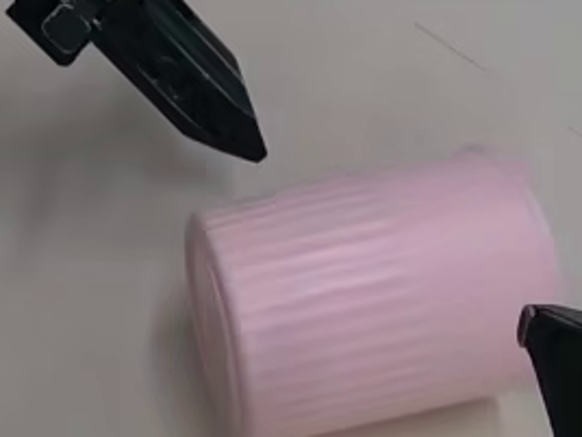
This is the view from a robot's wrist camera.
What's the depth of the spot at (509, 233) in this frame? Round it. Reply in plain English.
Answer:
The picture puts the spot at (509, 233) at a depth of 26 cm.
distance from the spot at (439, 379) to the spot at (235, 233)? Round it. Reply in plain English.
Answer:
Measured point to point, the spot at (439, 379) and the spot at (235, 233) are 7 cm apart.
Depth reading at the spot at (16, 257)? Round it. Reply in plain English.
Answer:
The camera is separated from the spot at (16, 257) by 33 cm.
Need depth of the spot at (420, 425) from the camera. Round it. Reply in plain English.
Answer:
The spot at (420, 425) is at a depth of 28 cm.
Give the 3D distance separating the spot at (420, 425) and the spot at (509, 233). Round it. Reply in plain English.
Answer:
The straight-line distance between the spot at (420, 425) and the spot at (509, 233) is 7 cm.
